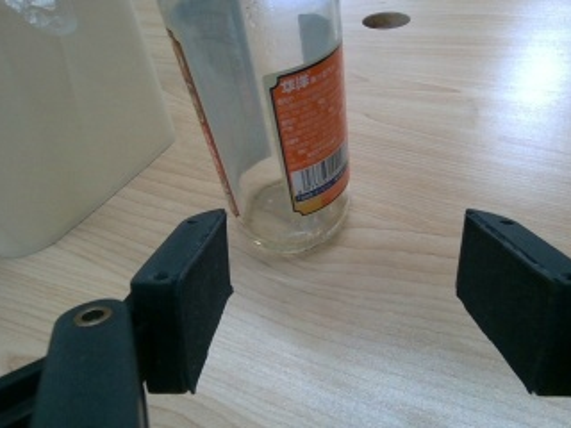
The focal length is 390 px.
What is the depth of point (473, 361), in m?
0.148
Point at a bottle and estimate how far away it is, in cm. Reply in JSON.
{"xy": [256, 47], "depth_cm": 12.1}
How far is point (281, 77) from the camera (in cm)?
12.7
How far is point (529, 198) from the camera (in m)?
0.204
